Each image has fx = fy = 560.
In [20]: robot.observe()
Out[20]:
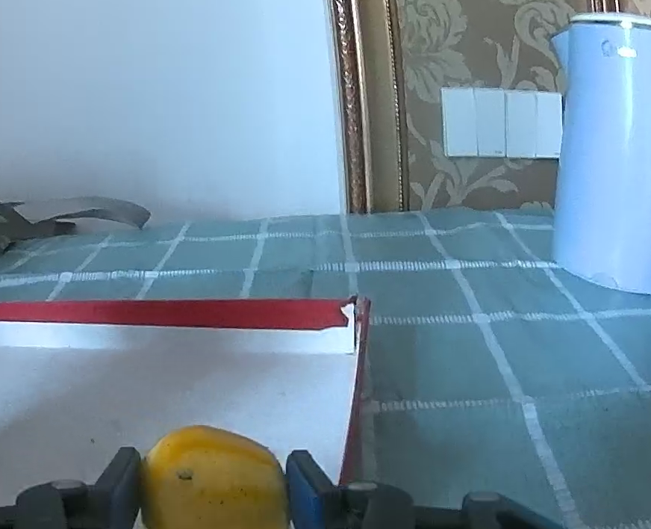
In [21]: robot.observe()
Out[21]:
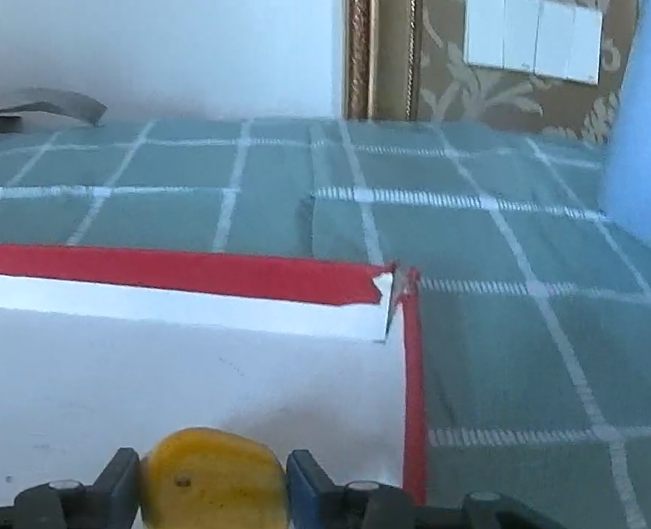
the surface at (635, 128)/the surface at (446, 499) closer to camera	The surface at (446, 499).
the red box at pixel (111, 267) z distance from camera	24.0cm.
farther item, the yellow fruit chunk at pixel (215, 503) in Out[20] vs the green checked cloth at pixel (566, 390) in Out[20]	The green checked cloth.
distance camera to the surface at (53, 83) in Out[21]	63.6cm.
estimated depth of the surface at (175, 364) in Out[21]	22.2cm.
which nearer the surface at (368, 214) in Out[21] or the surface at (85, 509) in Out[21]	The surface at (85, 509) in Out[21].
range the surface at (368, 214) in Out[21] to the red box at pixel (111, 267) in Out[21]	17.7cm.
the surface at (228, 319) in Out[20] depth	34.9cm.
